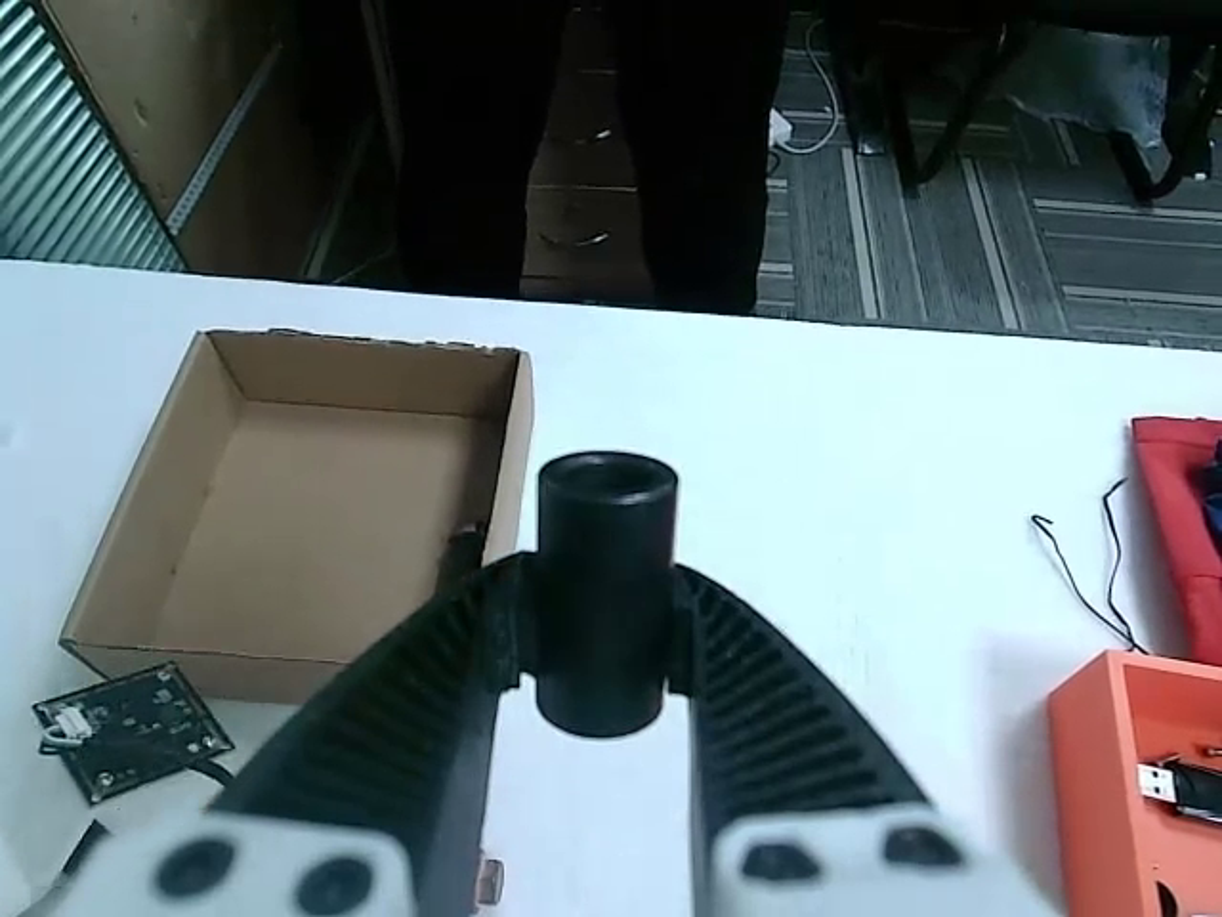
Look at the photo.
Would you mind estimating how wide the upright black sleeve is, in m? Approximately 0.024 meters.
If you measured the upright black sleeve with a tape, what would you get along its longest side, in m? It comes to about 0.048 meters.
